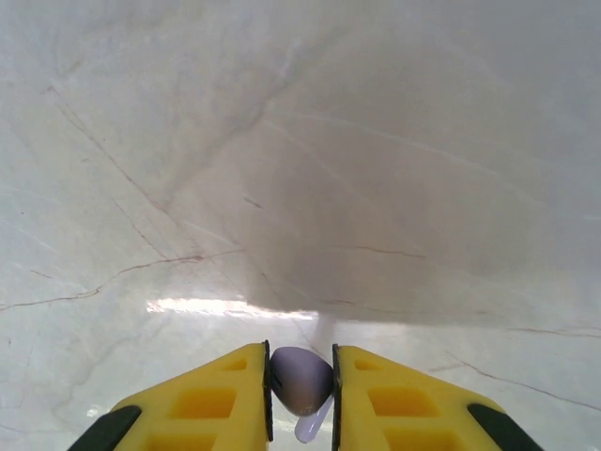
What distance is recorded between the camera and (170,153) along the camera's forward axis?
97 mm

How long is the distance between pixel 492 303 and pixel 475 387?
0.03 meters

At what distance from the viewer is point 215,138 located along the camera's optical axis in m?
0.09

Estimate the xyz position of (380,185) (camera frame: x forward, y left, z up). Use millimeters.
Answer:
(93, -21, 10)

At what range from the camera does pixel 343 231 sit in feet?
0.32

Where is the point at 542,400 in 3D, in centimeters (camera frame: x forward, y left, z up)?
(10.7, -7.2, -5.1)

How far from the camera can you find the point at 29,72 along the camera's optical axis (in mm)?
94

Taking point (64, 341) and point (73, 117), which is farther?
point (64, 341)

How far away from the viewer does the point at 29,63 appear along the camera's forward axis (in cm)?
9.3

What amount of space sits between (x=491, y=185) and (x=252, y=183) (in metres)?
0.06

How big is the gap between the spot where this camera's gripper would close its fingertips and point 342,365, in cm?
1.9

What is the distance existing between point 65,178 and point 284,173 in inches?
2.44

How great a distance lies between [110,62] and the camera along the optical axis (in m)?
0.09

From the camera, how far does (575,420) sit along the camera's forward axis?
108 millimetres

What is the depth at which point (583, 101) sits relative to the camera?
0.08 m

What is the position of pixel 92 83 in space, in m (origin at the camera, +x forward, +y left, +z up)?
(0.093, 0.052, 0.037)

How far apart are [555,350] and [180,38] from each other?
5.06 inches

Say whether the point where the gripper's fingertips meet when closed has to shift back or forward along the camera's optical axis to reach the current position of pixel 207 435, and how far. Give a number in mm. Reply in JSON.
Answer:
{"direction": "back", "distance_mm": 37}

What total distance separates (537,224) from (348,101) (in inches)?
2.22

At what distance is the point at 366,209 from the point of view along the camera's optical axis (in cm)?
9.5

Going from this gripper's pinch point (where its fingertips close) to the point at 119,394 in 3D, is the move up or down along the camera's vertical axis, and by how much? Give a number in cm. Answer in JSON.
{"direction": "down", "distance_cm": 2.2}

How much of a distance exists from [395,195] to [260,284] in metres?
0.04

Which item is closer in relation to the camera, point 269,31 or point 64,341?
point 269,31

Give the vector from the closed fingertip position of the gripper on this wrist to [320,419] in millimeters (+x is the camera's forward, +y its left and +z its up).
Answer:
(4, -5, -16)
